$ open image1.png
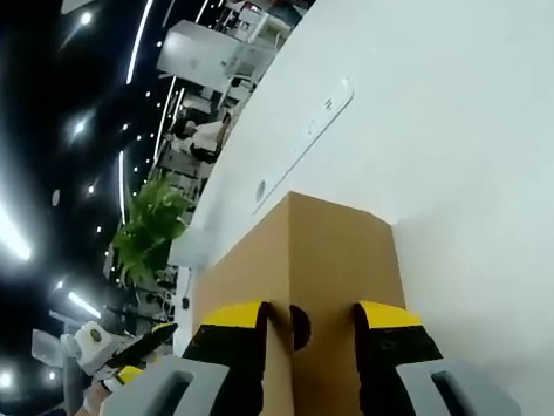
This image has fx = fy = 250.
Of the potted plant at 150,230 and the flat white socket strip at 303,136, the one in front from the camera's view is the flat white socket strip.
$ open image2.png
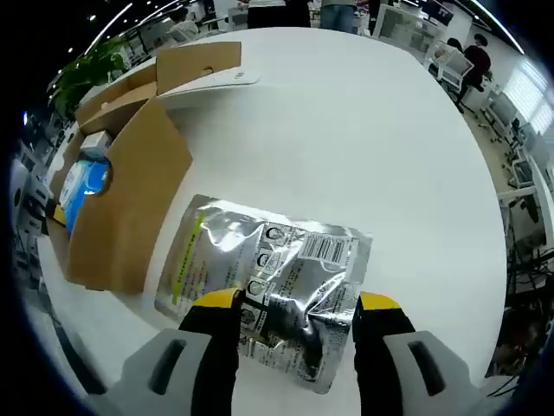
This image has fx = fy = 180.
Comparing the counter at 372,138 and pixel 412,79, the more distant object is pixel 412,79.
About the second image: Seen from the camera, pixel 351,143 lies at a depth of 18.2 cm.
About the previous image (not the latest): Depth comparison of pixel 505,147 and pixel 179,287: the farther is pixel 179,287.
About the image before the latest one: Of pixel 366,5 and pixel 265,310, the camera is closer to pixel 265,310.
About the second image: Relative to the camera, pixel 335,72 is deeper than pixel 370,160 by 8.2 cm.
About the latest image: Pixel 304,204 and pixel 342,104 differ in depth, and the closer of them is pixel 304,204.
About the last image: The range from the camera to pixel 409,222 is 13.9 cm.
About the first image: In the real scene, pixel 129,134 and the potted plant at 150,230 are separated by 547.8 cm, point to point.
